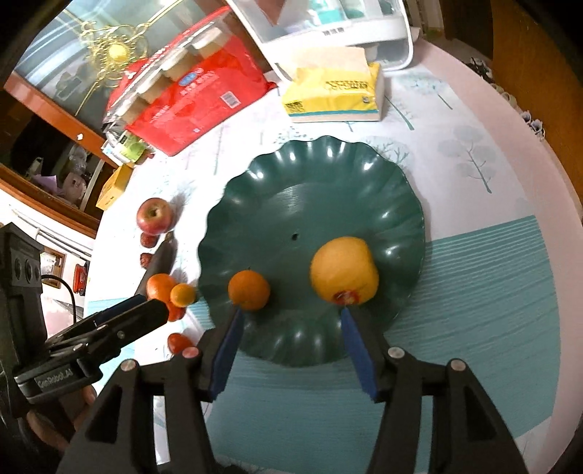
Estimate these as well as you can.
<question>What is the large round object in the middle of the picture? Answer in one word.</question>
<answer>Bowl</answer>
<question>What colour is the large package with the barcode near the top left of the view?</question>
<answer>Red</answer>
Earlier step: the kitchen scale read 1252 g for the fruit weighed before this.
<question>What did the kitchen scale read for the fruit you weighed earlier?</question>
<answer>1252 g</answer>
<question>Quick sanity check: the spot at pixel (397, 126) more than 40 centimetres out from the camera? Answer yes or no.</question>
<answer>no</answer>
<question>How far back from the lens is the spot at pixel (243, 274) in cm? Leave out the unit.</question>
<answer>19.7</answer>
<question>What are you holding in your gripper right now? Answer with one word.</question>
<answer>Nothing</answer>
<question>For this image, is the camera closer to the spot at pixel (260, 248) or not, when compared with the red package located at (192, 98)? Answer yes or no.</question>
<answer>yes</answer>
